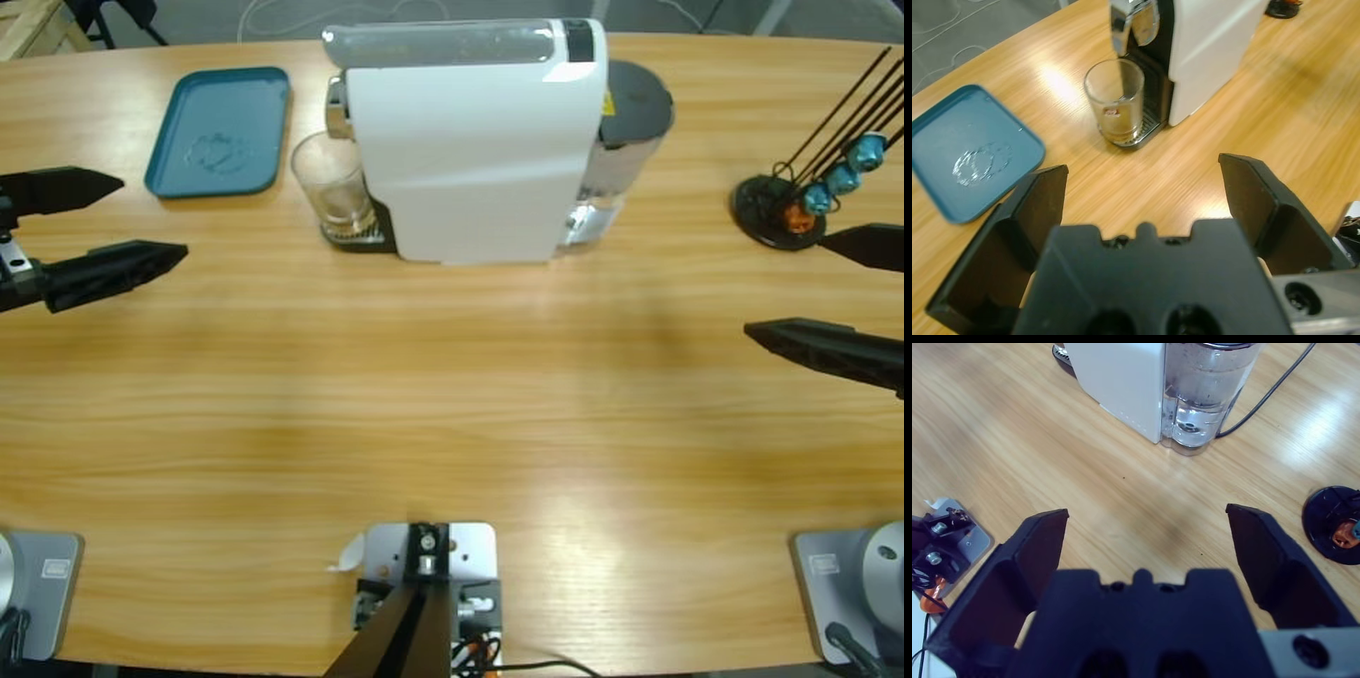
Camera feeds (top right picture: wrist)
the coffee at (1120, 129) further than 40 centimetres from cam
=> no
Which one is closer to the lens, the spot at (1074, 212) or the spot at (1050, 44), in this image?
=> the spot at (1074, 212)
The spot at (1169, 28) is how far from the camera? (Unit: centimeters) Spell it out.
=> nineteen centimetres
